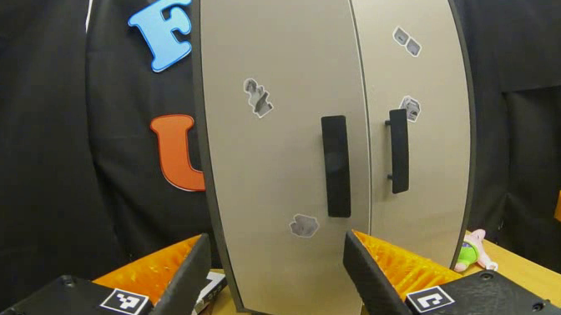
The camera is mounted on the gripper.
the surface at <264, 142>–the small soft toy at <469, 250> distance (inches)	26.8
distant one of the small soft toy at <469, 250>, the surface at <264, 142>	small soft toy at <469, 250>
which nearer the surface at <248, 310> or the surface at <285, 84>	surface at <285, 84>
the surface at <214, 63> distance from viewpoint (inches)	14.7
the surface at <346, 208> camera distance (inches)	13.3
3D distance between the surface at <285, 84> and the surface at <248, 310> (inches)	21.0
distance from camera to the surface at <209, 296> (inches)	24.9
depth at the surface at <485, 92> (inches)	33.6
